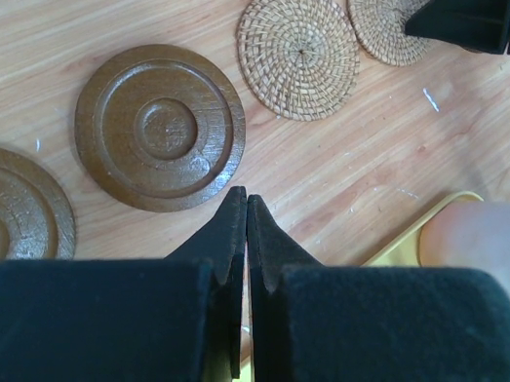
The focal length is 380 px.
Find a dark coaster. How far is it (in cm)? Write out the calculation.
Position in the image: (160, 126)
Opposite edges: (75, 128), (244, 128)
Apparent size = 244 - 75 = 169 px
Real size ≈ 10.7 cm
Distance from the camera = focal length · real size / apparent size = 380 · 10.7 / 169 = 24.1 cm
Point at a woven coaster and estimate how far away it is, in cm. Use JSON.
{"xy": [296, 40], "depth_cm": 29.2}
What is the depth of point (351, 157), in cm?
31.1
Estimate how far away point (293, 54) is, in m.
0.290
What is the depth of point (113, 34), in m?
0.246
